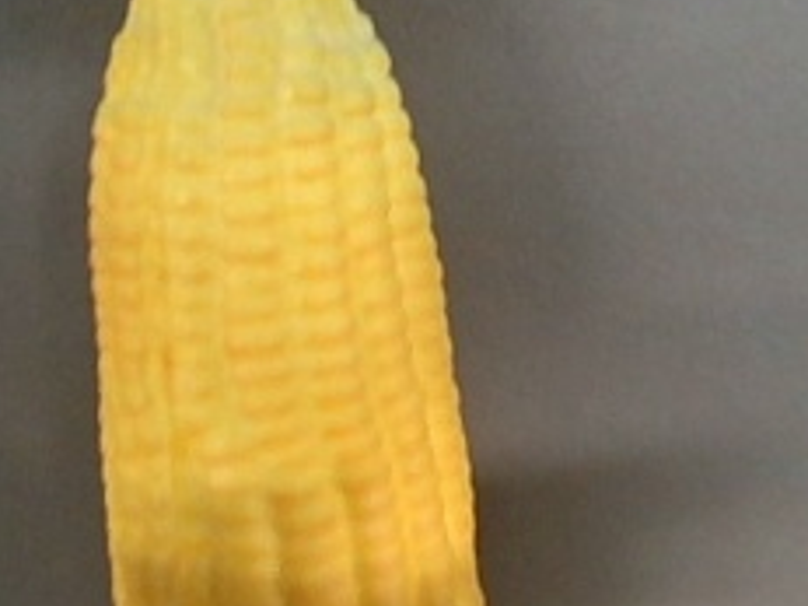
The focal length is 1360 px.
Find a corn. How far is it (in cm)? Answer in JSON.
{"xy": [281, 436], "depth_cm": 15.0}
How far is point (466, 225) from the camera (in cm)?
18.4
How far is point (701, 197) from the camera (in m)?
0.183
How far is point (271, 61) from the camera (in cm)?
14.8
